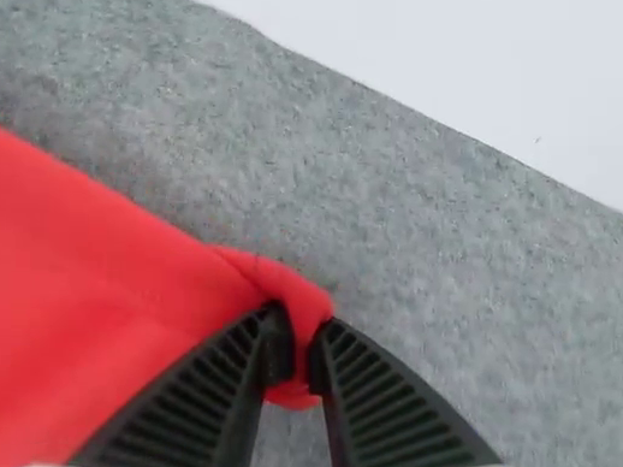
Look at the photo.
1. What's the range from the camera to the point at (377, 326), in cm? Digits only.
26.9
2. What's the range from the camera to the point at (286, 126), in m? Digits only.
0.289
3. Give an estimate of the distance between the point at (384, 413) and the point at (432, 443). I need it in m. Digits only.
0.010
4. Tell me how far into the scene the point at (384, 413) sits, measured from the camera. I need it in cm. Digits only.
9.2
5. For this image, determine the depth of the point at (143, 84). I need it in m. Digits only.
0.257
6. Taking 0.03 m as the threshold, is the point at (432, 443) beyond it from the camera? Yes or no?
yes
